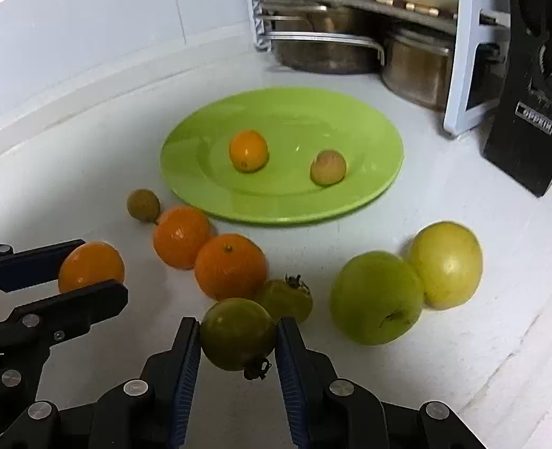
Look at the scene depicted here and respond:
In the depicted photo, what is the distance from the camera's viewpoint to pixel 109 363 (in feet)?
0.54

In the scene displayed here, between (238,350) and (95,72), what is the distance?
0.52m

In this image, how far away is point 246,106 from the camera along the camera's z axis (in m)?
0.35

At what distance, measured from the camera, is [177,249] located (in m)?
0.19

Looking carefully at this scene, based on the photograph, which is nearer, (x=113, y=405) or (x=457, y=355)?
(x=113, y=405)

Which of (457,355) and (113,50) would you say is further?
(113,50)

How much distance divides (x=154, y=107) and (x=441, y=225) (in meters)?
0.39

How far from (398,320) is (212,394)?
103 mm

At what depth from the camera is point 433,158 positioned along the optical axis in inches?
11.38

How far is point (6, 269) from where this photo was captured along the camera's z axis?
0.11 m

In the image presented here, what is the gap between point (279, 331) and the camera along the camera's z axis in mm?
109

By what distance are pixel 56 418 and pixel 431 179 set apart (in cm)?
29.9

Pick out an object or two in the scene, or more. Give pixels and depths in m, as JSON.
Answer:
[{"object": "green tomato", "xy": [237, 333], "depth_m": 0.107}]

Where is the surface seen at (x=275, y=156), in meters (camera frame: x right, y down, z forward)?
(0.000, -0.062, 0.293)

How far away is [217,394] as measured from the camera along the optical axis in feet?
0.51

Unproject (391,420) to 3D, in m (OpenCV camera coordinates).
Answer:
(0.031, 0.048, 0.068)

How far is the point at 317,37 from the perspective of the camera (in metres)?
0.38

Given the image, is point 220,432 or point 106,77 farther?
point 106,77
